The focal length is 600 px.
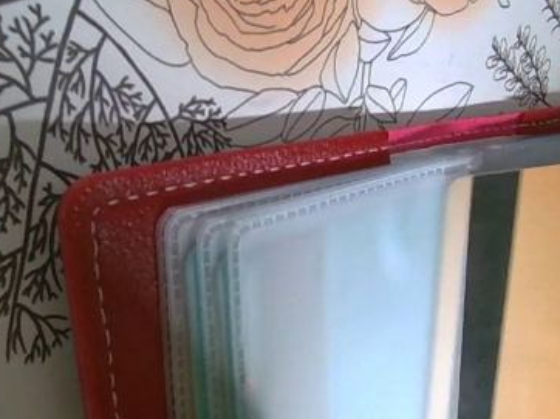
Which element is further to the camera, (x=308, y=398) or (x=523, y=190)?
(x=523, y=190)

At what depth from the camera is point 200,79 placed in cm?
8.6

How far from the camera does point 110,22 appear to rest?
0.251ft

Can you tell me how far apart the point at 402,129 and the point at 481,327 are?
4.3cm

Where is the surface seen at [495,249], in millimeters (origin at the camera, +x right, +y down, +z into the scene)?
(41, 8, 117)

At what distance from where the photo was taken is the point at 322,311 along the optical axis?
9.3 centimetres

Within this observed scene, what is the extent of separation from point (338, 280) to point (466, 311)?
0.036 metres

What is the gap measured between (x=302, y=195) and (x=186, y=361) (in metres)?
0.029

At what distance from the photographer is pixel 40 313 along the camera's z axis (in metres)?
0.077

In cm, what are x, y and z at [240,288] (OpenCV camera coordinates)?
(-0.5, 1.1, 8.1)

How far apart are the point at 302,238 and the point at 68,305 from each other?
0.033 m

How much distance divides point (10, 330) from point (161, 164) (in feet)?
0.095

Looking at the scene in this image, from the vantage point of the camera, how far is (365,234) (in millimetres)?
96

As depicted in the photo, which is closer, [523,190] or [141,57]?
[141,57]

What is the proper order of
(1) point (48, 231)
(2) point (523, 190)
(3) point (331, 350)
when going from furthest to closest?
(2) point (523, 190) → (3) point (331, 350) → (1) point (48, 231)

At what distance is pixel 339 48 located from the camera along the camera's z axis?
0.331ft

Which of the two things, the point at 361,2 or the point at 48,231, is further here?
the point at 361,2

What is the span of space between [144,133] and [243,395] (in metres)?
0.040

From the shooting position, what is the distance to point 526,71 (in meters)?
0.136

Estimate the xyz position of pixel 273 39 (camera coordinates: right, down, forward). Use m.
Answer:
(-0.001, -0.025, 0.092)

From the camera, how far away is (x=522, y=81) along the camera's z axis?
0.444 feet

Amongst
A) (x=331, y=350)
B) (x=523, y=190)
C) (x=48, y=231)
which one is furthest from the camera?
(x=523, y=190)

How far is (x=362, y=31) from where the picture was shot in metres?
0.103
